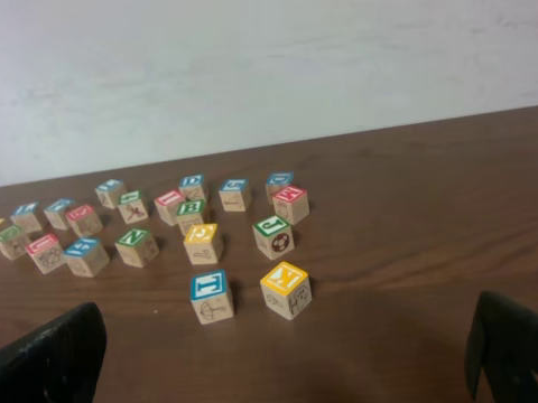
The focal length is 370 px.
Q: How far is the yellow cube located at x=285, y=290 from my fingertips? In inches, please. Round it.
A: 8
Q: how far sideways is the blue cube located at x=211, y=297 from the tool tip
In inches, please. Round it.
A: left by 2
Q: What distance separates the blue cube located at x=211, y=297 from the camera? In inches, please. Round it.
A: 12
